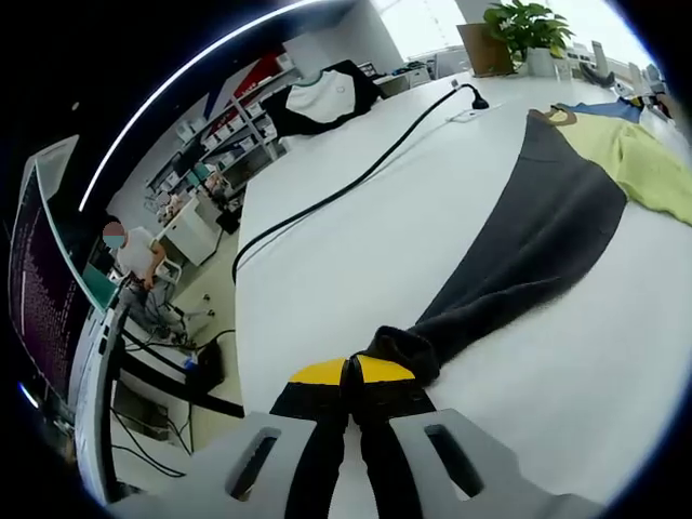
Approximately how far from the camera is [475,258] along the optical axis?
14.4 centimetres

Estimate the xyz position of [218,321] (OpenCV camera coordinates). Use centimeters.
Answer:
(-111.7, 53.6, 158.8)

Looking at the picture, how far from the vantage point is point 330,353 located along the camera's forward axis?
5.83 inches

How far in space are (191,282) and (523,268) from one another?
3297 mm

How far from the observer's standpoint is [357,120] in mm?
662

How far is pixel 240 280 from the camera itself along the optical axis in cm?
27.4

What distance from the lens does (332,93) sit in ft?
2.524

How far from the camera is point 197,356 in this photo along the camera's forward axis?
1.224 meters

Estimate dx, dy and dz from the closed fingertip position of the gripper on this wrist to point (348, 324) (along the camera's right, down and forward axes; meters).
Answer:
(-0.001, -0.002, 0.034)

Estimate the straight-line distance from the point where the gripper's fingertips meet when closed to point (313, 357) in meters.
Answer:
0.044

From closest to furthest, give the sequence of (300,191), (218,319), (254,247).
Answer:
1. (254,247)
2. (300,191)
3. (218,319)

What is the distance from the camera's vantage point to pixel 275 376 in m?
0.152

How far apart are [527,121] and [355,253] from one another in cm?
34.1

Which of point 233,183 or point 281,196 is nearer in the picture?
point 281,196

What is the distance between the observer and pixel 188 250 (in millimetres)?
2478

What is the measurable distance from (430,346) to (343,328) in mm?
70

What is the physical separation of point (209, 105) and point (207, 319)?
4.501 m

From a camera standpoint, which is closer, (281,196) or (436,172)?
(436,172)

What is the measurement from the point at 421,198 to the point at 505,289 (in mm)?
131

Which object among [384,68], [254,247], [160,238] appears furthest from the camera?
[384,68]

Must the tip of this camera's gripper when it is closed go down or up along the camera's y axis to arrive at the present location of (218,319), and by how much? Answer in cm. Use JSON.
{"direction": "down", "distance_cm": 47.2}

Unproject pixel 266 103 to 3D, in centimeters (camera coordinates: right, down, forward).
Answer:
(-35.9, -63.0, 72.8)

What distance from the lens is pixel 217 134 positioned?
356.5cm

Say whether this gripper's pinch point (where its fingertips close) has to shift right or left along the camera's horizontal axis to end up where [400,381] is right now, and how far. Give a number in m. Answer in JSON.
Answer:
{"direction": "right", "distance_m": 0.022}

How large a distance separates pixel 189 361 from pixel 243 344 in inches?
60.73

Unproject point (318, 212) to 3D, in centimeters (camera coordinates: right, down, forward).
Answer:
(-4.7, -5.9, 29.7)

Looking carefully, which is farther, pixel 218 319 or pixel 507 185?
pixel 218 319
